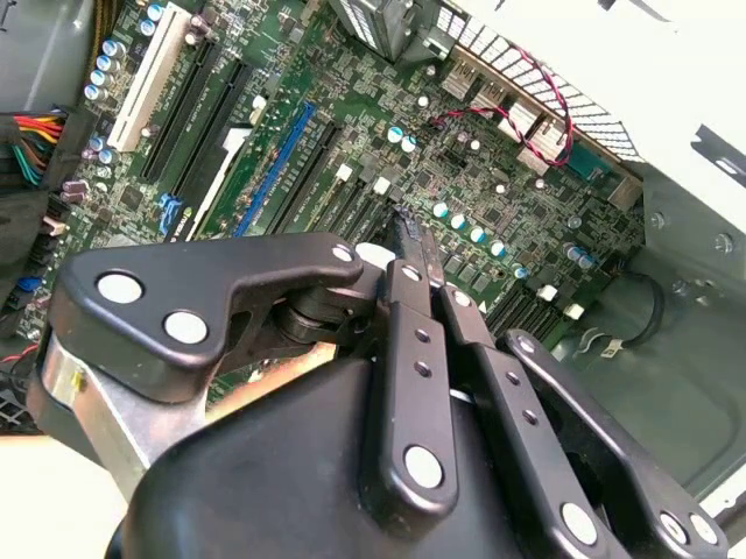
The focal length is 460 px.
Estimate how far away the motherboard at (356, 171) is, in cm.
26.5
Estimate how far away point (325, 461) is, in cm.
6.6
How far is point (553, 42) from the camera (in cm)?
11.0
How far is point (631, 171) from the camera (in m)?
0.23
